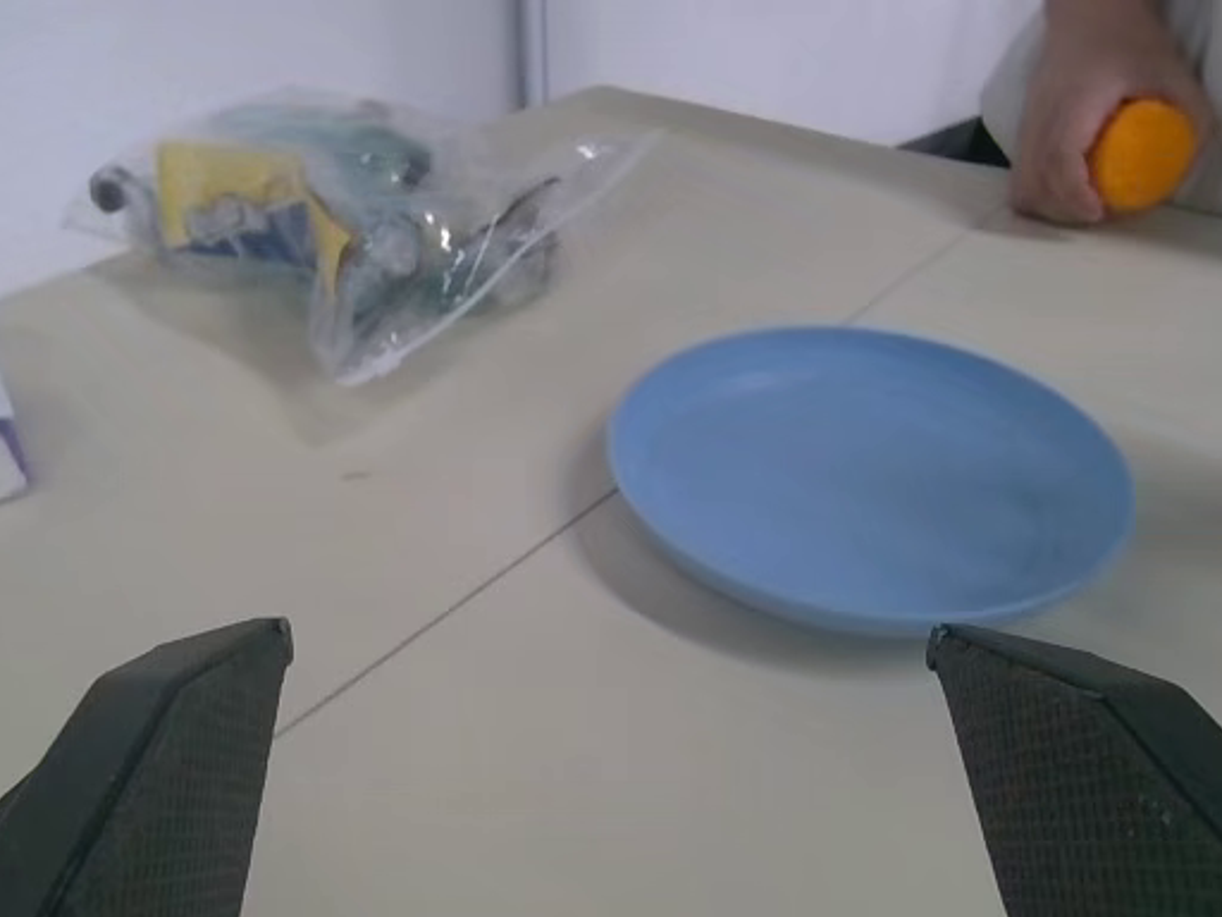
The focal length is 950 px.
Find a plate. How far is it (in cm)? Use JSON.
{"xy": [872, 478], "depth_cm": 37.0}
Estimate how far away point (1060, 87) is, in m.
0.56
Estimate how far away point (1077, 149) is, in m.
0.55
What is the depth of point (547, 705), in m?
0.30
